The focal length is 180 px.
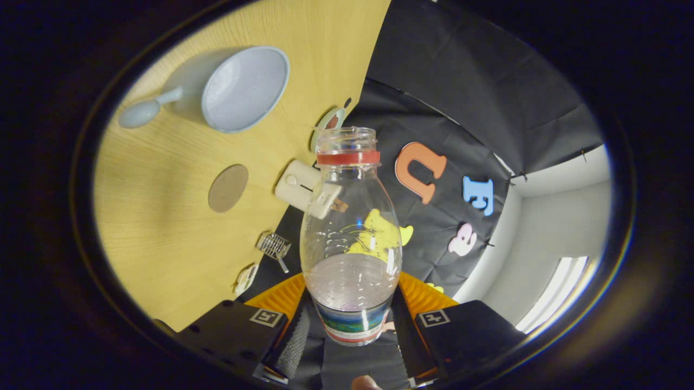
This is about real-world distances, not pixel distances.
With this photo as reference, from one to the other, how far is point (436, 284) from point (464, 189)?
0.77m

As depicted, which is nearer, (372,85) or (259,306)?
(259,306)

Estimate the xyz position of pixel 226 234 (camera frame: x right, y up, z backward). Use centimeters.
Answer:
(-33.3, -9.8, -37.7)

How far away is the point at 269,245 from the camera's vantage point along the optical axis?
599mm

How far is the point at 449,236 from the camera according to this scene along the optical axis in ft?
3.28

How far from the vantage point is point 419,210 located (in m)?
0.94

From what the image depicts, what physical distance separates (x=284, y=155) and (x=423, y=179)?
0.75m

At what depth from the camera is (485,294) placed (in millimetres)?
1298

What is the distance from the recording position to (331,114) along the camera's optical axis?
54.7 cm

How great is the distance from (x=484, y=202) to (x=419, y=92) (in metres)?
0.98

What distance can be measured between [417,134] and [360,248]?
101.8 centimetres

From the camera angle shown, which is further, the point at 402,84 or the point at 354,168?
the point at 402,84

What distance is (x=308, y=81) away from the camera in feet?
1.10

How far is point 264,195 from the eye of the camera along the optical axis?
0.50m

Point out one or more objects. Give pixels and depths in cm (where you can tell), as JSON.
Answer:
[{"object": "round brown coaster", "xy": [228, 188], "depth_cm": 30.9}, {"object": "clear plastic bottle", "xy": [351, 227]}, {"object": "pale blue spoon", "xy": [142, 111]}, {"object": "wooden table", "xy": [162, 227]}, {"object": "pale blue cup", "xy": [245, 89]}]

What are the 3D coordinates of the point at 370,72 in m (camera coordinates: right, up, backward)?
(0.102, 0.861, -0.763)

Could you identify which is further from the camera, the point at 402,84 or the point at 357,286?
the point at 402,84

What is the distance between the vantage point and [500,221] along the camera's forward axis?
118.9 cm
